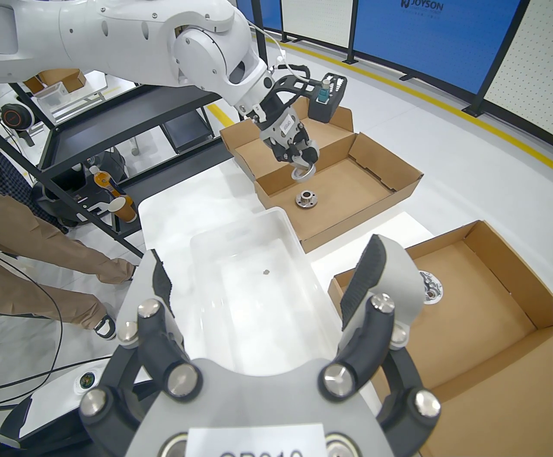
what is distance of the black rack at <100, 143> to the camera 0.620 meters.
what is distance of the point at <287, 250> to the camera 0.457 meters.
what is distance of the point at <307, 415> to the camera 0.052 meters.
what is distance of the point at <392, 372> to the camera 0.074 meters.
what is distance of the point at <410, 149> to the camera 1.293 meters.
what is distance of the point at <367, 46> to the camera 1.789 meters.
